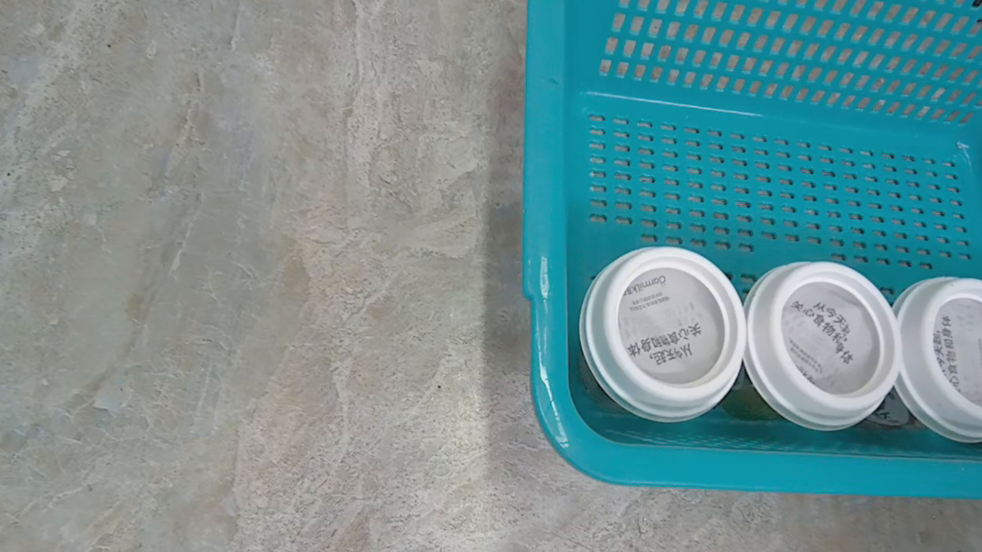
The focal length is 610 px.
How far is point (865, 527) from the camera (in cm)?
32.4
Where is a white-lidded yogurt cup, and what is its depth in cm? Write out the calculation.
Pixel: (662, 309)
Endpoints: (663, 247), (663, 420)
Size in pixels = 420 - 247 = 173 px
Actual size ≈ 6.8 cm
Distance from the camera = focal length × actual size / size in pixels = 610 × 6.8 / 173 = 24.0 cm
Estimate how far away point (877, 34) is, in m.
0.337
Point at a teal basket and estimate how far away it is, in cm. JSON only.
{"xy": [908, 103], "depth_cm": 37.6}
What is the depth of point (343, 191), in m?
0.325
